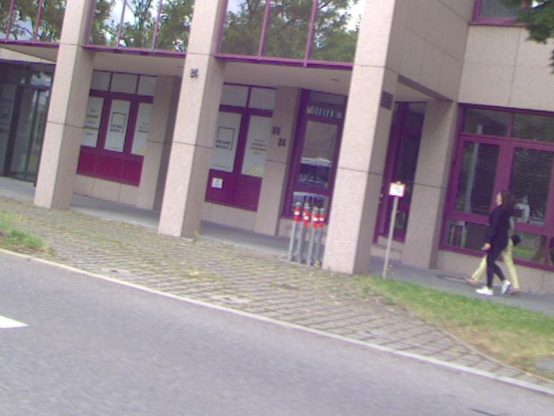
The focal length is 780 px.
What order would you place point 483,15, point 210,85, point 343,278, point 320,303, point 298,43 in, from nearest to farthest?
point 320,303, point 343,278, point 298,43, point 210,85, point 483,15

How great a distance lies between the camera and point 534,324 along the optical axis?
9.44 meters

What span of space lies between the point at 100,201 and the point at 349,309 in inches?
468

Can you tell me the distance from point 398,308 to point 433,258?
6.18 m

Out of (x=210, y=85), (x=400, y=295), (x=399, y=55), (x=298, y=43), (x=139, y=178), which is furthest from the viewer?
(x=139, y=178)

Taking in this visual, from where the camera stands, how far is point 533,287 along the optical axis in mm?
14804

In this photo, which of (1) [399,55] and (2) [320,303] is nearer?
(2) [320,303]

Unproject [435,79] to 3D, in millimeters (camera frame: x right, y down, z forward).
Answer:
(2973, -2315, 14497)

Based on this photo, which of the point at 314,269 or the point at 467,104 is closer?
the point at 314,269

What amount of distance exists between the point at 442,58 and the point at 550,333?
7.06 m

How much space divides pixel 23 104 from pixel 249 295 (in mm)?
17555

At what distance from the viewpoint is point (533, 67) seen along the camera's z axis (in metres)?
14.7

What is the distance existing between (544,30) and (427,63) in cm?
540

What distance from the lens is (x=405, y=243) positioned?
627 inches

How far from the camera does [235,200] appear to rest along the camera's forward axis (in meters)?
18.8

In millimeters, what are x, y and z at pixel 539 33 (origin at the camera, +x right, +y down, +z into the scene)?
(2999, -1919, 8786)

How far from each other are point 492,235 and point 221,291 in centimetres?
571

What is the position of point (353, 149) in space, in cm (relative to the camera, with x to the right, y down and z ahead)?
(128, -95, 1300)

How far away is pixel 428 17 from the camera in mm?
13827

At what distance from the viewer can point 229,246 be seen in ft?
47.1

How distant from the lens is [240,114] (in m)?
18.9

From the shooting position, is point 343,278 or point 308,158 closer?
point 343,278

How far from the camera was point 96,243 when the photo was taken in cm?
1216
